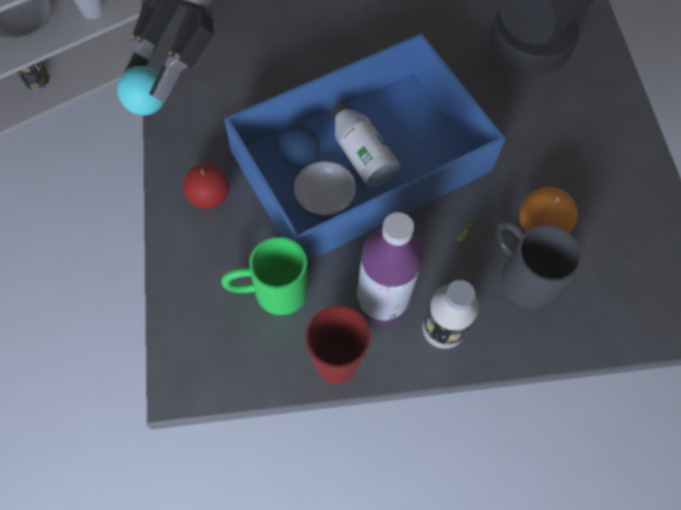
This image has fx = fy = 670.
1. Roughly how far is the bottle located at (451, 315) from the ball located at (138, 91) in the actual scene?
1: 933mm
2: 438mm
2
2. What is the depth value of the mug located at (543, 258)?
1: 867mm
2: 1796mm
3: 1248mm
4: 602mm
1
3. Which sits further from the lens, the bottle located at (451, 315) or the surface at (504, 8)?
1: the bottle located at (451, 315)
2: the surface at (504, 8)
2
4. Could you check if the surface at (392, 247) is closer to the camera than 1000mm?
1: Yes
2: No
1
